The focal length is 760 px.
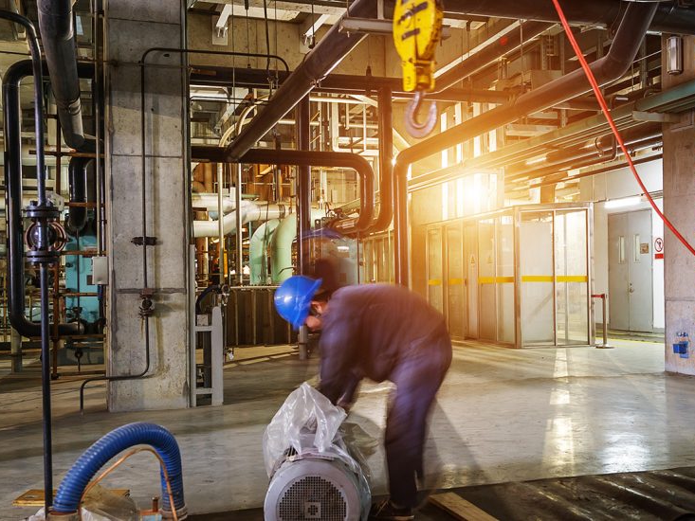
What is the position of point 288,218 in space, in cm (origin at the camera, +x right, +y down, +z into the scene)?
(-130, -95, 1740)

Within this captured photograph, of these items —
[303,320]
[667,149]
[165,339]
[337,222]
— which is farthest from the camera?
[337,222]

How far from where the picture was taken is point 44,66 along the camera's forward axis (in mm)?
9075

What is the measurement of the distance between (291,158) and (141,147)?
3287 mm

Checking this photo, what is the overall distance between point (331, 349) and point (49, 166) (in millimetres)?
16094

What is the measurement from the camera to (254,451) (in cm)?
582

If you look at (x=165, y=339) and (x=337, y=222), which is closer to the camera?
(x=165, y=339)

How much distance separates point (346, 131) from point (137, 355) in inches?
423

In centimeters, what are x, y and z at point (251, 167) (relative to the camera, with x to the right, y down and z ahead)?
(-270, -267, 2215)

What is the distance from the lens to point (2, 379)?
36.8ft

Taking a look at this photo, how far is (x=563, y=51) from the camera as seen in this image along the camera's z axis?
11955 millimetres

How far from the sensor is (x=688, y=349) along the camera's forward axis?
9.32 meters

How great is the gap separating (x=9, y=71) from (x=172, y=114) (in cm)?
186

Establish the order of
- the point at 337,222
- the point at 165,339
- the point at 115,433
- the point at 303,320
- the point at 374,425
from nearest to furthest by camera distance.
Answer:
the point at 115,433 → the point at 303,320 → the point at 374,425 → the point at 165,339 → the point at 337,222

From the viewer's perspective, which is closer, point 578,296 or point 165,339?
point 165,339

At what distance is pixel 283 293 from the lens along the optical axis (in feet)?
13.3

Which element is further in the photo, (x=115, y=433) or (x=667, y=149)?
(x=667, y=149)

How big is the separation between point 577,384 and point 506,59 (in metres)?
5.95

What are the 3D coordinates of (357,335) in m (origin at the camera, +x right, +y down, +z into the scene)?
(0.06, 0.39, 3.96)

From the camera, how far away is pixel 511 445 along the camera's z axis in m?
5.71

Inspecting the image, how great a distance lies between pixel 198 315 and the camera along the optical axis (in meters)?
8.38

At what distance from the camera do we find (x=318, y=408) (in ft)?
11.6

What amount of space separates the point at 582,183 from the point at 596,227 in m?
1.12
